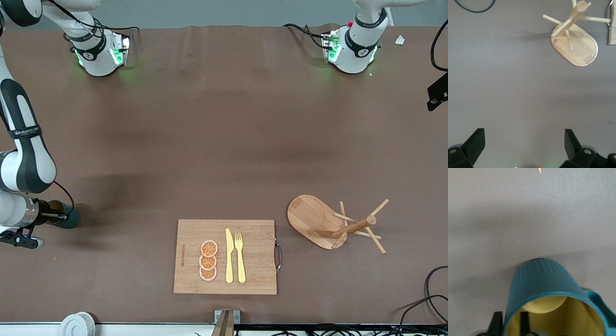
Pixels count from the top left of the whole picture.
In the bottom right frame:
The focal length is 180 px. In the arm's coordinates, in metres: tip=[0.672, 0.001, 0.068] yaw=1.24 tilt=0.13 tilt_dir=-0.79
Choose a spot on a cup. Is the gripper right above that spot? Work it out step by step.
Cup: at (544, 285)
Going straight down, the gripper lands at: (511, 321)
Error right in the picture ≈ 0.028 m
Error up in the picture ≈ 0.039 m
Picture right, in the arm's axes = (cos(yaw), sin(yaw)) = (cos(1.24), sin(1.24)) = (0.325, 0.946)
Picture up, in the arm's axes = (-sin(yaw), cos(yaw)) = (-0.946, 0.325)
Move = error right * picture right + error up * picture up = 0.028 * (0.325, 0.946) + 0.039 * (-0.946, 0.325) = (-0.028, 0.039) m
Goal = tip + move = (0.672, 0.001) + (-0.028, 0.039) = (0.644, 0.040) m
Length of the move = sqrt((-0.028)^2 + 0.039^2) = 0.048 m
Lined up (within 0.02 m)? 0.048 >= 0.02, so no
